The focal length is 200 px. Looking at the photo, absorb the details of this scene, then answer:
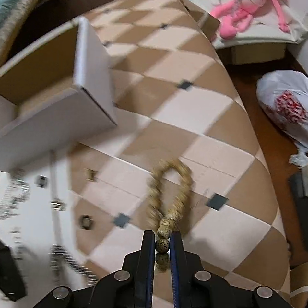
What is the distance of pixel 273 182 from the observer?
54.6cm

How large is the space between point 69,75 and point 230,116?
8.52 inches

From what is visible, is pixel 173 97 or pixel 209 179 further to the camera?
pixel 173 97

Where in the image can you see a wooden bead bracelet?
(170, 189)

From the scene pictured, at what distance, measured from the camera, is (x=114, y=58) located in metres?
0.242

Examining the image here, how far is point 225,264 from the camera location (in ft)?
0.448

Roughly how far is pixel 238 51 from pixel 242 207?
616 mm

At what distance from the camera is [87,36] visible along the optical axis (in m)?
0.173

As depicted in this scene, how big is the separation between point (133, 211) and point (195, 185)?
2.31 inches

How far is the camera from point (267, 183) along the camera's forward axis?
0.152 meters

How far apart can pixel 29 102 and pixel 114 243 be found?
24.5 cm

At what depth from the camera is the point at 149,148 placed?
18.6 cm

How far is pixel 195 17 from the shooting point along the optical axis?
1.088 feet

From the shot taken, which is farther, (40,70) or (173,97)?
(40,70)

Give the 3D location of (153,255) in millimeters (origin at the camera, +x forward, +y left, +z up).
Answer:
(88, 1, -48)

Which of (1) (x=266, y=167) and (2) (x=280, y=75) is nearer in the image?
(1) (x=266, y=167)

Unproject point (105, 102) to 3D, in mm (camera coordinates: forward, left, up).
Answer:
(188, 47, 52)

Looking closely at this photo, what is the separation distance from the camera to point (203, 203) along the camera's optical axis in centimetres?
15.8
